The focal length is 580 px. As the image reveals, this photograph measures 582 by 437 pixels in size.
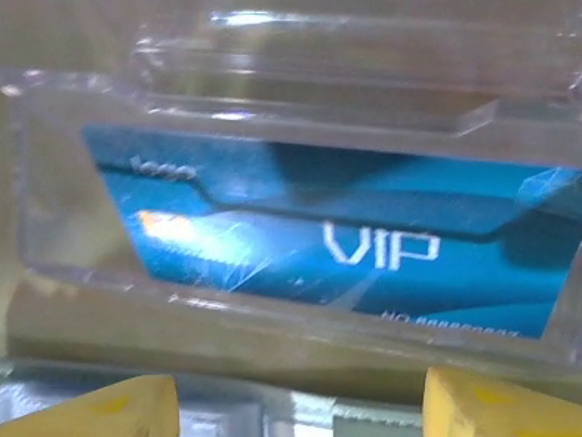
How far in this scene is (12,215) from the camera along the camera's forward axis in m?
0.161

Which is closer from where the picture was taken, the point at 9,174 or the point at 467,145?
the point at 467,145

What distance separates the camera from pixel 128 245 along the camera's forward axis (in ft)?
0.500

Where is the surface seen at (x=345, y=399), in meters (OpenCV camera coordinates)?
(0.013, 0.042, 0.138)

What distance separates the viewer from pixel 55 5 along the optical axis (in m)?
0.152

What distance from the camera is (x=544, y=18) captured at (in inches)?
4.80

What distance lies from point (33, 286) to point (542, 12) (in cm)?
14.7

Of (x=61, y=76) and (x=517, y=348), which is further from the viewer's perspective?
(x=61, y=76)

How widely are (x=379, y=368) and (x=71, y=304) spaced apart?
8.4cm

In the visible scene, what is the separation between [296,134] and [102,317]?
7.2 centimetres

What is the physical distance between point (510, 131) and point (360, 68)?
36 millimetres

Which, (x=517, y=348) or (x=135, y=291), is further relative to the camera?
(x=135, y=291)

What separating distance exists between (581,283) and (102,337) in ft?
0.389

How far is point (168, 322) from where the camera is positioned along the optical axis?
0.497ft

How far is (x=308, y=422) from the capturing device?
0.450 feet

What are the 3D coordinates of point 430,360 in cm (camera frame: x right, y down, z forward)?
(3.2, 3.3, 13.5)

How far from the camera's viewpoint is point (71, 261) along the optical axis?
0.157m

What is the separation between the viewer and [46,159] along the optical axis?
6.16 inches

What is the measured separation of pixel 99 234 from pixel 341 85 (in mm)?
75

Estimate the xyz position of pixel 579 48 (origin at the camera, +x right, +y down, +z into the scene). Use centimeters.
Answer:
(6.2, -3.7, 12.1)

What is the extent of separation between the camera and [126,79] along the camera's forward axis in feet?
0.486
